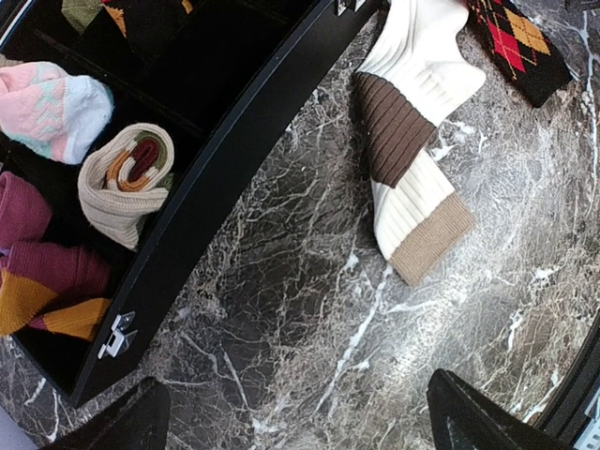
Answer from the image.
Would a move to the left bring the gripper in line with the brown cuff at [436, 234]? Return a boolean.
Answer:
False
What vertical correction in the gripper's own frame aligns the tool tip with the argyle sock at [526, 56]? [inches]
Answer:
Up by 5.4 inches
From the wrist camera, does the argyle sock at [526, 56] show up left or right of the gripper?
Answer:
Right
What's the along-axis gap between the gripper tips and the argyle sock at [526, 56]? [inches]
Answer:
Around 6.7 inches
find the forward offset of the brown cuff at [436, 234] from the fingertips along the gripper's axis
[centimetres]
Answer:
Around 11.3 centimetres
